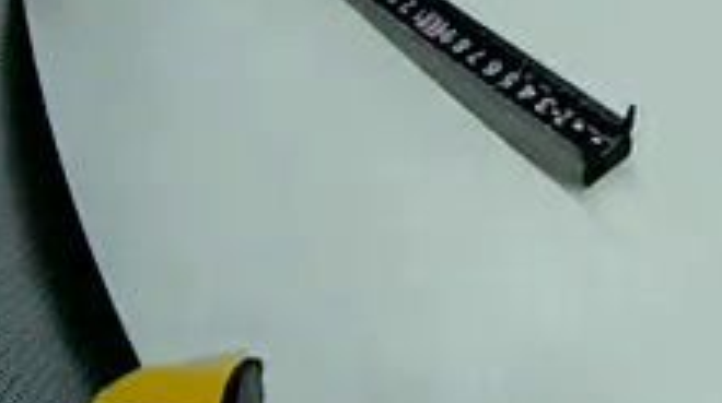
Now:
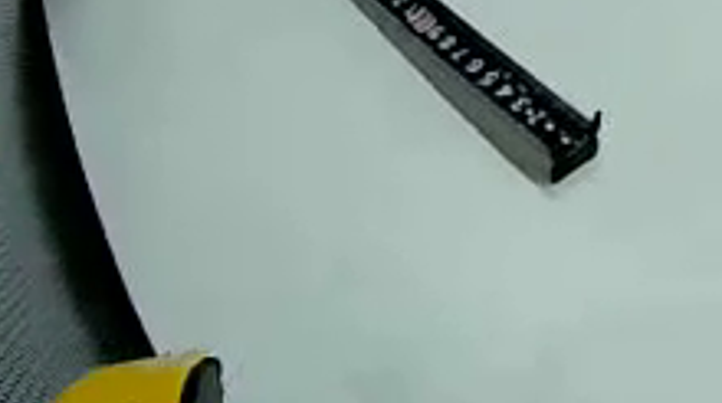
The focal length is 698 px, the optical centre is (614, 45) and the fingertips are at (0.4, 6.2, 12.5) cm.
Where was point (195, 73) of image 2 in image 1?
[191, 90]
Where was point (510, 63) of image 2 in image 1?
[531, 63]
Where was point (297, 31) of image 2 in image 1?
[298, 41]
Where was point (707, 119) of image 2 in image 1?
out of view
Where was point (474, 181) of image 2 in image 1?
[497, 188]
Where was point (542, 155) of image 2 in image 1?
[573, 157]
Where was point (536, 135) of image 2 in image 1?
[565, 137]
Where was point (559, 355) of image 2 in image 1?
[592, 362]
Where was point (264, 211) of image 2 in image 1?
[271, 230]
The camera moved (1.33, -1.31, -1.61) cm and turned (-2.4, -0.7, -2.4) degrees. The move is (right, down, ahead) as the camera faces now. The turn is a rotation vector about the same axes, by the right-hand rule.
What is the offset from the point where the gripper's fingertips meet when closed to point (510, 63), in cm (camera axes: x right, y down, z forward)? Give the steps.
Match in image 1: (531, 63)
Lens distortion: small
With the camera's turn undone = (531, 63) rotated by (2.4, 0.7, 2.4) degrees = (540, 30)
Disparity in y = 30 − 63 = -33 px
Pixels from centre = 30 − 45 = -15 px
Depth = (focal length × move down − pixels from centre × move ahead) ÷ disparity = (698 × (-1.31) − (-15) × (-1.61)) ÷ (-33) = (-914.38 − 24.15) ÷ (-33) = -938.53 ÷ (-33) = 28.4 cm
Right of the camera = (x − centre x) × depth ÷ focal length = (510 − 614) × 28.4 ÷ 698 = -4.2 cm
Down from the camera = (y − centre y) × depth ÷ focal length = (63 − 45) × 28.4 ÷ 698 = 0.7 cm
From the fingertips = (right, down, depth) − fingertips = (-4.2, 0.7, 28.4) − (0.4, 6.2, 12.5) = (-4.6, -5.5, 15.9) cm
Would closing now pinch that exact spot? no
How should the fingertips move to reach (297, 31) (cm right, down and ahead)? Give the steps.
Match in image 1: (298, 41)
Lens distortion: noticeable, but triangulation still works here
With the camera's turn undone = (298, 41) rotated by (2.4, 0.7, 2.4) degrees = (309, -1)
Disparity in y = -1 − 31 = -32 px
Pixels from centre = -1 − 45 = -46 px
Depth = (focal length × move down − pixels from centre × move ahead) ÷ disparity = (698 × (-1.31) − (-46) × (-1.61)) ÷ (-32) = (-914.38 − 74.06) ÷ (-32) = -988.44 ÷ (-32) = 30.9 cm
Right of the camera ≈ -15.1 cm
Down from the camera ≈ -0.7 cm
From the fingertips = (right, down, depth) − fingertips = (-15.1, -0.7, 30.9) − (0.4, 6.2, 12.5) = (-15.5, -6.9, 18.4) cm
Would closing now pinch that exact spot? no
